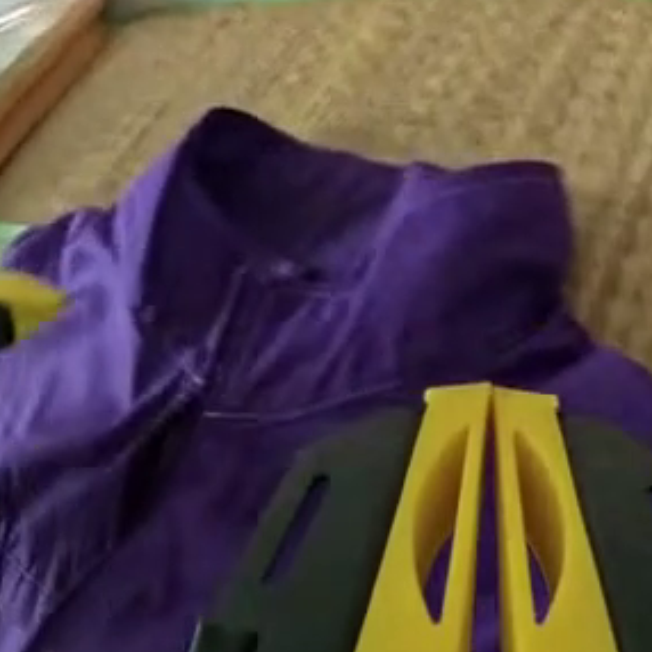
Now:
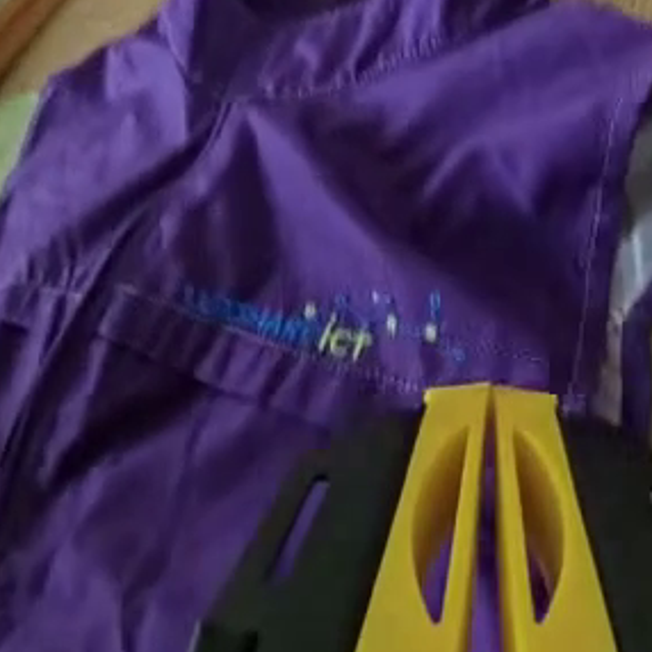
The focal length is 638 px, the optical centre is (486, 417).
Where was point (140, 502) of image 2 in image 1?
out of view
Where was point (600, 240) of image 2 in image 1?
out of view
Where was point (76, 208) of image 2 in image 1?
[19, 440]
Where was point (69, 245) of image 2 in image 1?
[15, 487]
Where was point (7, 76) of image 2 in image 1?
out of view
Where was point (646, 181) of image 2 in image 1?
hidden
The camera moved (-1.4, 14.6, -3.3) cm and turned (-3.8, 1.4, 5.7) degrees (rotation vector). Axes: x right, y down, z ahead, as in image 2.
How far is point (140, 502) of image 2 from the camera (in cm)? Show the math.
Match in image 1: out of view, so can't triangulate
Depth ≈ 25.1 cm
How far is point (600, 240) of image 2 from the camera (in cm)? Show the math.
Match in image 1: out of view, so can't triangulate
Depth ≈ 24.1 cm
